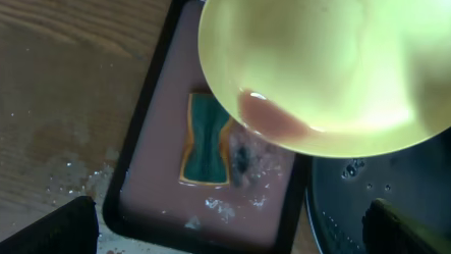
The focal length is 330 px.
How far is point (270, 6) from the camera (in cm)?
20.0
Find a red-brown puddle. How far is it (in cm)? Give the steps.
Location: (275, 114)
Endpoints: (238, 101), (300, 138)
Apparent size = √((300 - 238)² + (138 - 101)²) = 72 px
Real size ≈ 5.1 cm
Depth = focal length × real size / apparent size = 330 × 5.1 / 72 = 23.4 cm
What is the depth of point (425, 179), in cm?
38.2
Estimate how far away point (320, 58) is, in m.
0.215
